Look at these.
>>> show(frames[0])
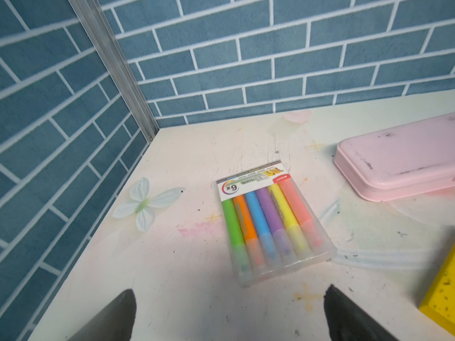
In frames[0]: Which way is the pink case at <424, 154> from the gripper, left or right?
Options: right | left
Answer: right
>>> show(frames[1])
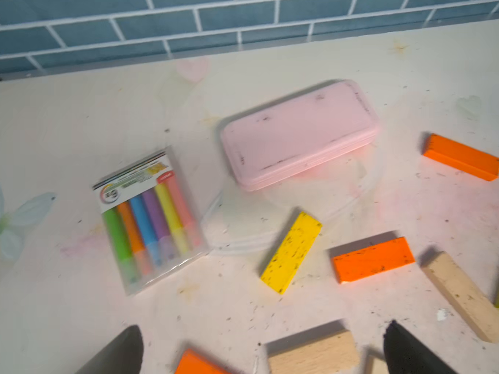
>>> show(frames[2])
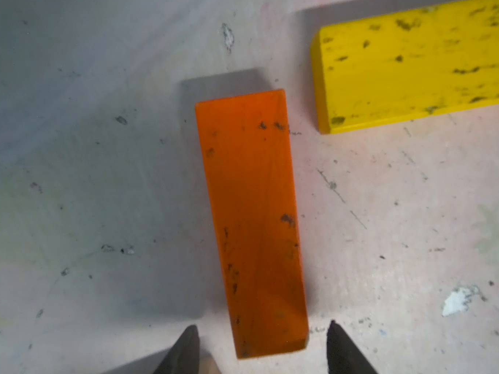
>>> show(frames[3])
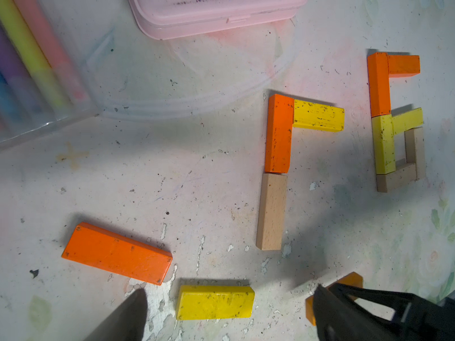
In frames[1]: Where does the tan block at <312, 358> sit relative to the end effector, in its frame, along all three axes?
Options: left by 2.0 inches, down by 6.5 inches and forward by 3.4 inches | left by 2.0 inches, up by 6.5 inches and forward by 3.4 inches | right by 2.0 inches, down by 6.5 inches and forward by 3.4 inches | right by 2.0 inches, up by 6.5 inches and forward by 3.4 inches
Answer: right by 2.0 inches, down by 6.5 inches and forward by 3.4 inches
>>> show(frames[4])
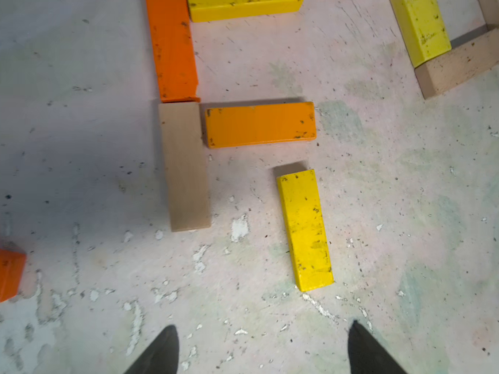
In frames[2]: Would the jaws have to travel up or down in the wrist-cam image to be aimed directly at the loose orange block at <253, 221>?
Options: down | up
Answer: up
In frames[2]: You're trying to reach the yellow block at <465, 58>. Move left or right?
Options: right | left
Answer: right
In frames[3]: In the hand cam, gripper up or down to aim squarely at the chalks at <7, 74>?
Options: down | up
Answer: up
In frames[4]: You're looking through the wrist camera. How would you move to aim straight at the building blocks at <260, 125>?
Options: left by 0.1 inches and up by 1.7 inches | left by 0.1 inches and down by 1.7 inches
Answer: left by 0.1 inches and up by 1.7 inches
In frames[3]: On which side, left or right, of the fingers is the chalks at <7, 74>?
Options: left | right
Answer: left
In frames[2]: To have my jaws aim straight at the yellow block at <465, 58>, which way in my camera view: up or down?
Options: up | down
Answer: up
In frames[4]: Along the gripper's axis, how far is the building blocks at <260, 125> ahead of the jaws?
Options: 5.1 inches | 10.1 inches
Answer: 5.1 inches
